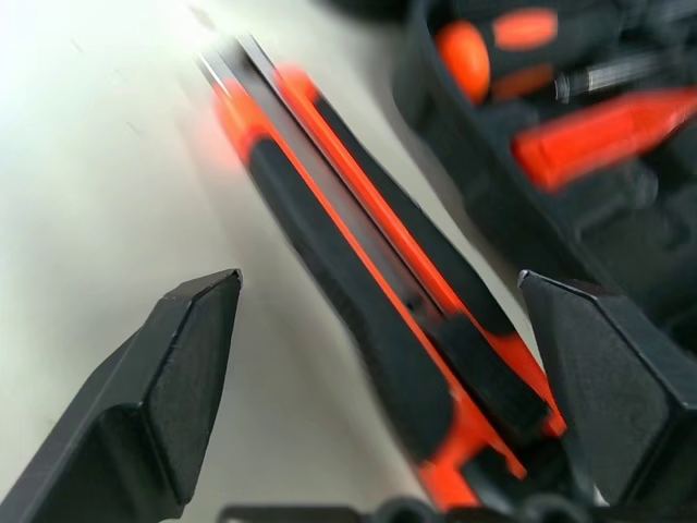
Compare the spot at 228,132 with the knife at 370,317: which one is closer to the camera? Answer: knife at 370,317
Compare the spot at 657,210 with the spot at 163,336: which one is closer to the camera? Answer: spot at 163,336
Compare the spot at 428,493 with the spot at 425,51: which one is closer to the camera? Answer: spot at 428,493
Compare the spot at 426,248 with the spot at 586,417: which one is closer to the camera? Answer: spot at 586,417
I want to know how far the spot at 426,248 is from the knife at 370,317. [inches] Just the number. Answer: 1.0
